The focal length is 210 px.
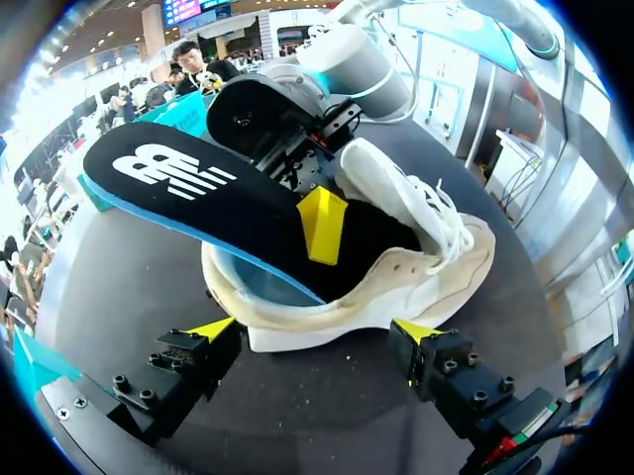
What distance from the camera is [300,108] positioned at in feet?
0.465

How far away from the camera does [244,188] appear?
0.333 feet

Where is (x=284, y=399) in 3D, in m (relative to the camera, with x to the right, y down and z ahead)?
(-0.027, 0.139, 0.147)

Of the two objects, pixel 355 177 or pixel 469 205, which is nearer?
pixel 355 177

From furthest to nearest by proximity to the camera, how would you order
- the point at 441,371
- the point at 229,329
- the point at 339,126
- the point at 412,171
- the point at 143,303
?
the point at 412,171 → the point at 143,303 → the point at 339,126 → the point at 229,329 → the point at 441,371

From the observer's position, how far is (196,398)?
5.1 cm

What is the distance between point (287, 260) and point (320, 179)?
0.200ft

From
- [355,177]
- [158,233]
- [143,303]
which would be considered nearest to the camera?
[355,177]

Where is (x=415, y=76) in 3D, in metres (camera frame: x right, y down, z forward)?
(0.712, -1.178, 1.009)

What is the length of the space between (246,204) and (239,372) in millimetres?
160

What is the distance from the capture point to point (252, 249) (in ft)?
0.301

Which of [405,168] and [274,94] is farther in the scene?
[405,168]

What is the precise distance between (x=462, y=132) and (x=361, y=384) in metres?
2.142

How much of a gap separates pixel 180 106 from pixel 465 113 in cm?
209.3

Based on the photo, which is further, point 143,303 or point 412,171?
point 412,171

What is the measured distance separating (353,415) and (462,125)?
2.200 m

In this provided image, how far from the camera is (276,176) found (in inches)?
6.55

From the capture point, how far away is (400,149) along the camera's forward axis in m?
0.380

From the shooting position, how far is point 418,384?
0.063 meters

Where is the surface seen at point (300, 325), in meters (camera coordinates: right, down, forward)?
(-0.009, 0.052, 0.124)

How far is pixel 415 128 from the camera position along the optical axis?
463 millimetres

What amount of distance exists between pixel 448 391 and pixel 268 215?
0.109m

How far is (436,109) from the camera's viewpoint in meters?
2.259
